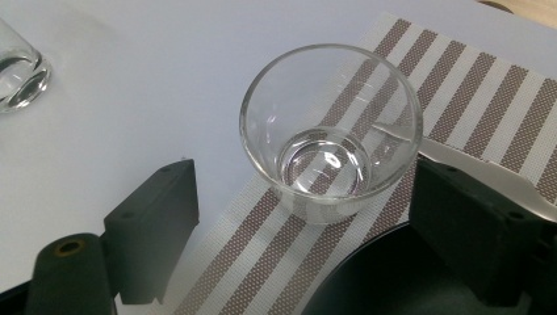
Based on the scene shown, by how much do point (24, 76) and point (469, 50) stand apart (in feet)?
1.231

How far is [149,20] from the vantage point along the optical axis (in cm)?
26.9

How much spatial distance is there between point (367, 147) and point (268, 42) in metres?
0.123

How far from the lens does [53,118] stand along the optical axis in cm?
23.8

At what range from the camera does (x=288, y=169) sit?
0.642 ft

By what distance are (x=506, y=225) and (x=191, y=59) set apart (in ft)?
0.795

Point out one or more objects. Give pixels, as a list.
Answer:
- clear tumbler [331,131]

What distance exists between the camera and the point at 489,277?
6.7 cm

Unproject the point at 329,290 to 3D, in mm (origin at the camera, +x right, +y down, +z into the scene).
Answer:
(27, 69, 147)

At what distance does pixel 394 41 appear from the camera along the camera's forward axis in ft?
0.751

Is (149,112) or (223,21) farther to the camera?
(223,21)

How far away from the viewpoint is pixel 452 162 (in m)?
0.185

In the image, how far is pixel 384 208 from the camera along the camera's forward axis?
0.181 m

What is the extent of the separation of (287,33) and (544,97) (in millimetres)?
195

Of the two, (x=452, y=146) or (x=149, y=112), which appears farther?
(x=149, y=112)

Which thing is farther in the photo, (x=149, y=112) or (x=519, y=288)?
(x=149, y=112)

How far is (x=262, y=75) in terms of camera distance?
0.126 metres

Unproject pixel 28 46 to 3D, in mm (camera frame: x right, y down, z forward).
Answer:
(-215, -97, 245)
